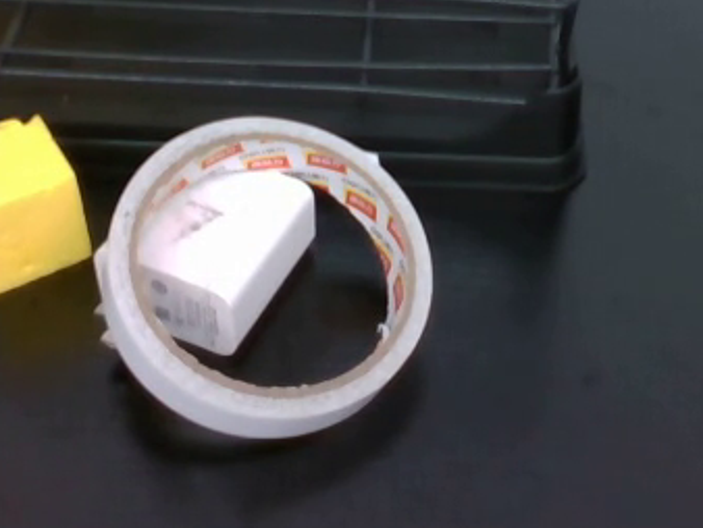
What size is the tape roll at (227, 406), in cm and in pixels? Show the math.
Physical span ~ 9.5 cm
Edge pixels: (112, 217), (416, 341)
Apparent span = sqrt((416 - 112)**2 + (341 - 217)**2) = 328 px
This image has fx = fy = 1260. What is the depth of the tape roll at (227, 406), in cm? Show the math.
Distance from the camera = focal length * physical span / apparent span = 1260 * 9.5 / 328 = 36.5 cm
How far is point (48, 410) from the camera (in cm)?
35.9
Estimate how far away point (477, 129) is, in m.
0.44
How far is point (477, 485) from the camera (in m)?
0.35
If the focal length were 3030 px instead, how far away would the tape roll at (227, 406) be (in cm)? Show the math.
Distance from the camera = focal length * physical span / apparent span = 3030 * 9.5 / 328 = 87.8 cm
